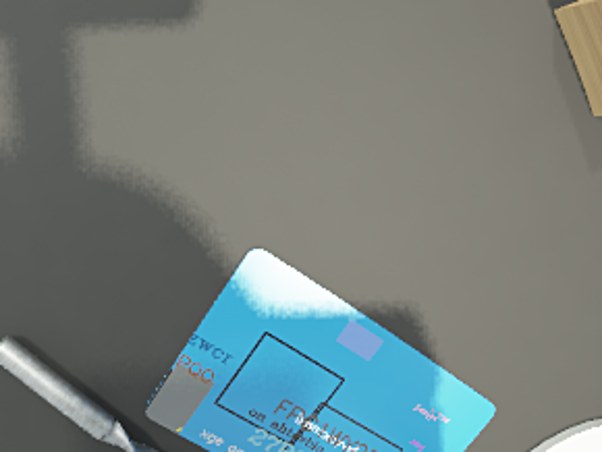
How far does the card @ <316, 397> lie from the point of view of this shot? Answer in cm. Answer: approx. 14.5 cm
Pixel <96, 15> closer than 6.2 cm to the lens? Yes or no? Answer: no
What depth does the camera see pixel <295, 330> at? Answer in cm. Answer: approx. 14.0 cm
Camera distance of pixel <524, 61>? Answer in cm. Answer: approx. 13.7 cm
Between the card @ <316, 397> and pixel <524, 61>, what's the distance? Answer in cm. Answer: approx. 10.3 cm
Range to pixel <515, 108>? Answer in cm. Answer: approx. 13.9 cm
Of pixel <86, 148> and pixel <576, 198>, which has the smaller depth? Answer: pixel <86, 148>
